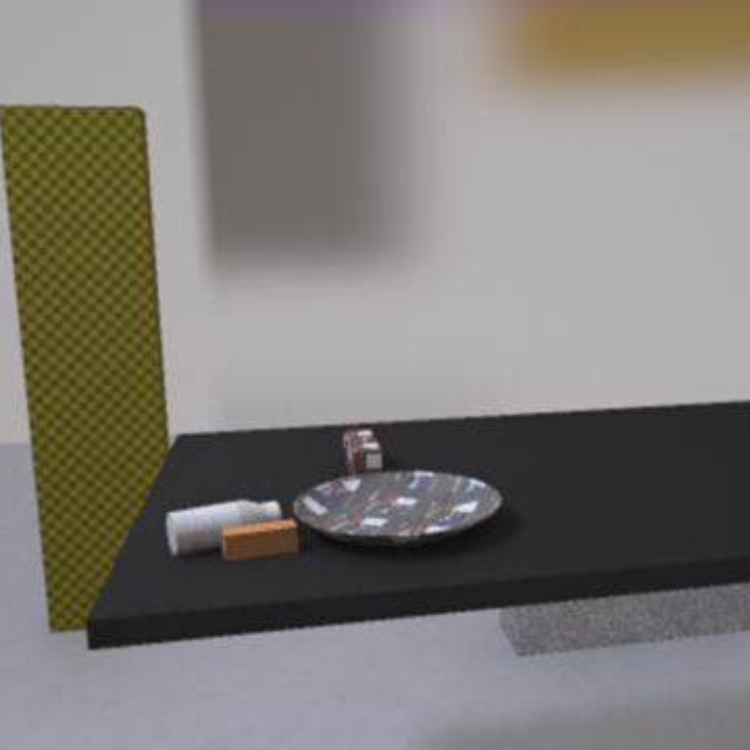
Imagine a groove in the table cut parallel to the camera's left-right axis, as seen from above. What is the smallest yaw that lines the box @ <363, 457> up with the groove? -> 83 degrees
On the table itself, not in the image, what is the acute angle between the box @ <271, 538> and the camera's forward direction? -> 75 degrees
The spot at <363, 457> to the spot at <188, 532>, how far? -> 0.29 meters
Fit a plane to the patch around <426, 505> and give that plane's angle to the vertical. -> 89 degrees
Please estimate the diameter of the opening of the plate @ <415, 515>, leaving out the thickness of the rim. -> 0.23 meters
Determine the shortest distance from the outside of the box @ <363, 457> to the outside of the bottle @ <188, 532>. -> 0.18 meters
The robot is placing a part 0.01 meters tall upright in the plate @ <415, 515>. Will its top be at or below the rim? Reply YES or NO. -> YES
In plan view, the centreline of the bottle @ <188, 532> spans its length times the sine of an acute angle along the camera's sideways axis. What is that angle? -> 66 degrees
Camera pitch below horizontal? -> 10 degrees
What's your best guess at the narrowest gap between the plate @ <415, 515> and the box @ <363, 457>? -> 0.04 meters
